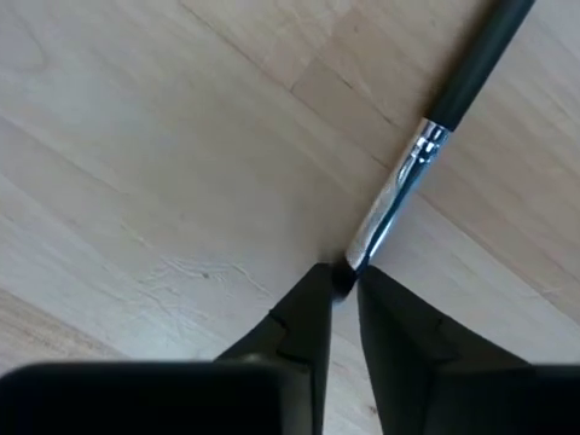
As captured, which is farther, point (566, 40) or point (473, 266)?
point (473, 266)

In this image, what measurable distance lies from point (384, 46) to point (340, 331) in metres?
0.081

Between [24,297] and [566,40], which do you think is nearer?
[566,40]

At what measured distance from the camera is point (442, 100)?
9.1 centimetres

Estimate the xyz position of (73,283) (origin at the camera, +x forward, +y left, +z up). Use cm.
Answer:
(11.8, 6.3, -1.9)

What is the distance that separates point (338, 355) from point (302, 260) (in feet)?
0.119

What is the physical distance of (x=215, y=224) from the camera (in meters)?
0.108

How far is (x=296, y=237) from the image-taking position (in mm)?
108

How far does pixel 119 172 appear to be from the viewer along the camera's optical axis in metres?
0.103

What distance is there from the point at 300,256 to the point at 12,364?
0.102 meters

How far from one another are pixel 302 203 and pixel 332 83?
31 millimetres

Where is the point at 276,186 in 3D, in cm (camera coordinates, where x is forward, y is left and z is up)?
(10.3, 0.3, 0.8)

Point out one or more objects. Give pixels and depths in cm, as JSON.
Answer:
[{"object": "silver ferrule", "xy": [392, 212], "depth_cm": 10.4}, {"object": "thin dark paintbrush", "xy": [446, 109], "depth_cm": 9.2}]

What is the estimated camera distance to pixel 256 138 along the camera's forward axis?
0.321 feet

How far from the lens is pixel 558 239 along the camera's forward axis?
0.104 m

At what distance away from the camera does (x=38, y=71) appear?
94 mm

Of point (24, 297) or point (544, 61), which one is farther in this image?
point (24, 297)

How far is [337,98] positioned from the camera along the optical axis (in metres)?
0.093
